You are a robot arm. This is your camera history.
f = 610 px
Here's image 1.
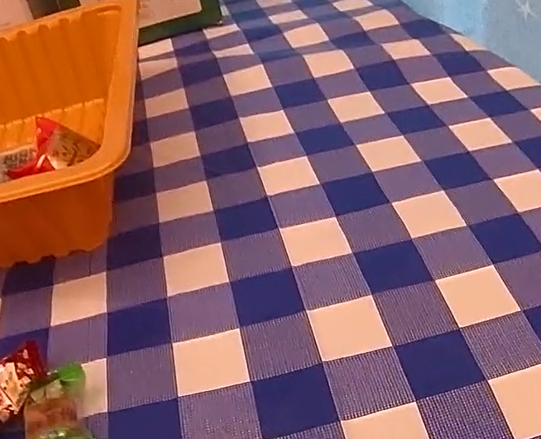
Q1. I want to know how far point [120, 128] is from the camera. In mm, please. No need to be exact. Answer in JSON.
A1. {"answer_mm": 267}

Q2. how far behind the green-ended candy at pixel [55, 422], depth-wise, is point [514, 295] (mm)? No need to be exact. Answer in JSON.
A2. {"answer_mm": 36}

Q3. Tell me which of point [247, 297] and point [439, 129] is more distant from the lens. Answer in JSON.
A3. {"answer": "point [439, 129]"}

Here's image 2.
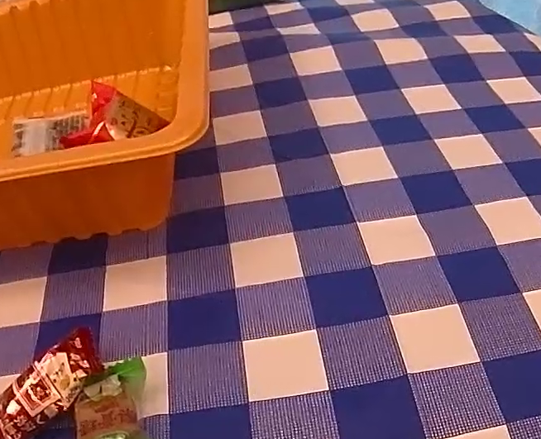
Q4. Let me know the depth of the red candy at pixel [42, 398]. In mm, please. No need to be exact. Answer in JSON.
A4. {"answer_mm": 197}

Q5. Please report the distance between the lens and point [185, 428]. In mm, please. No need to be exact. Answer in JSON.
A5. {"answer_mm": 202}

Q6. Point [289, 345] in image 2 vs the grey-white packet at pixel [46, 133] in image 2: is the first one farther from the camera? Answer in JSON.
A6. {"answer": false}

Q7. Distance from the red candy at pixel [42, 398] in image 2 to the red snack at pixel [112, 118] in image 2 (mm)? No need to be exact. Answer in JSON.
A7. {"answer_mm": 151}

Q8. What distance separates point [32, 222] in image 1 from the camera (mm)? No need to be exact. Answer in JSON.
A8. {"answer_mm": 276}

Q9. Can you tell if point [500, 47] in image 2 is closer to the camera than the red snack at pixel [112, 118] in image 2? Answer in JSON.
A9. {"answer": false}

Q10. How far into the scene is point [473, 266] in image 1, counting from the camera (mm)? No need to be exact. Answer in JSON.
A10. {"answer_mm": 260}

